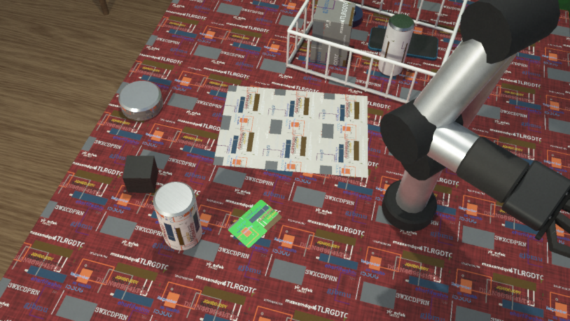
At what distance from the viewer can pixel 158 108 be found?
1.108m

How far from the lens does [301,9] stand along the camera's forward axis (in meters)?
1.166

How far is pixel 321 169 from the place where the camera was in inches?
41.31

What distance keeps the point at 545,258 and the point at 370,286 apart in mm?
316

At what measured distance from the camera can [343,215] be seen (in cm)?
99.1

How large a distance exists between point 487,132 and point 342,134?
0.976 feet

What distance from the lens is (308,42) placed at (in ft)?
3.707

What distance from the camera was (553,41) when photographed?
1.283 metres

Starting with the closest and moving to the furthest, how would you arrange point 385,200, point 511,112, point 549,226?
1. point 549,226
2. point 385,200
3. point 511,112

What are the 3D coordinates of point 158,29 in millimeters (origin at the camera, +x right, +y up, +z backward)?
(-293, 304, -1269)

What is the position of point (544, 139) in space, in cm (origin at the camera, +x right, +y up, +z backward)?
(52.7, 4.2, -110.8)

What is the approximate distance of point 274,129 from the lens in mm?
1104

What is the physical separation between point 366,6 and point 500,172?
80.1 cm

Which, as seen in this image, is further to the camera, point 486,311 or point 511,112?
point 511,112

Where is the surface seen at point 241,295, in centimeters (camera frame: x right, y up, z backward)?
(-7.2, -22.2, -89.7)

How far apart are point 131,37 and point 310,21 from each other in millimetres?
1357

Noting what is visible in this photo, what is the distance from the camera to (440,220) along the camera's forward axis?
0.991 meters

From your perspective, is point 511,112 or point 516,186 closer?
point 516,186

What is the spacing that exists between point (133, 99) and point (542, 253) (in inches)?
32.23

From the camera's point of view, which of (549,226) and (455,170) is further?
(455,170)

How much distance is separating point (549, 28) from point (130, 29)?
84.00 inches

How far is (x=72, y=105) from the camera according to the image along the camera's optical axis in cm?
217.7

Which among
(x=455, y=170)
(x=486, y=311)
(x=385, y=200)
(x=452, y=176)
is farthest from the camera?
(x=452, y=176)
